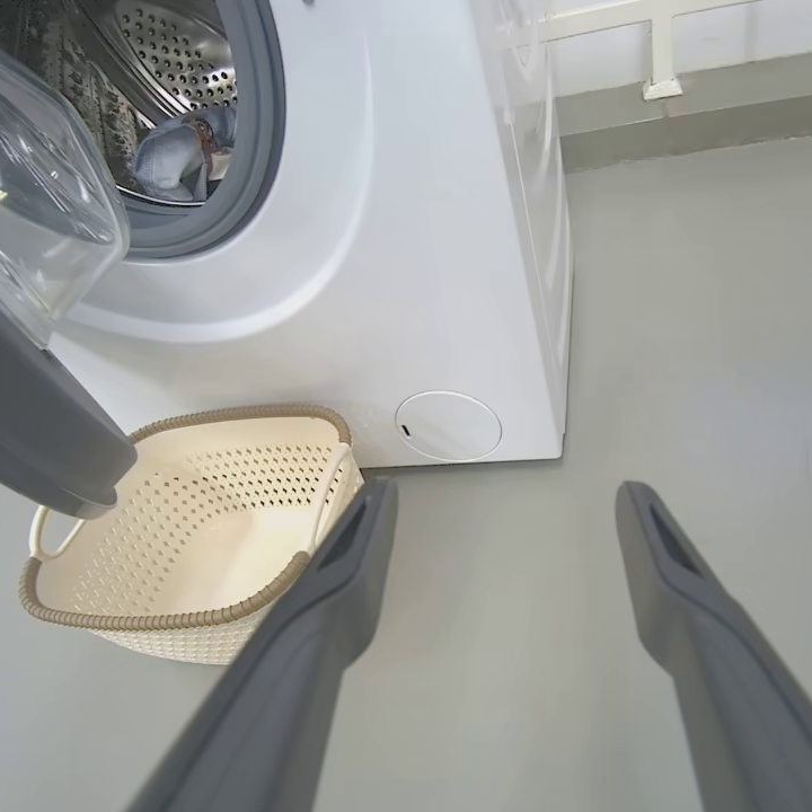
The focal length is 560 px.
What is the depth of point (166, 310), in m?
0.502
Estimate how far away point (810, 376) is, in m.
0.586
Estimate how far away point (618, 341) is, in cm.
70.1
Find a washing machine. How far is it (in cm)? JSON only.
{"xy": [416, 291], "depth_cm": 43.6}
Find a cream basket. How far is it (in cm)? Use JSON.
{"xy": [166, 576], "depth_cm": 59.2}
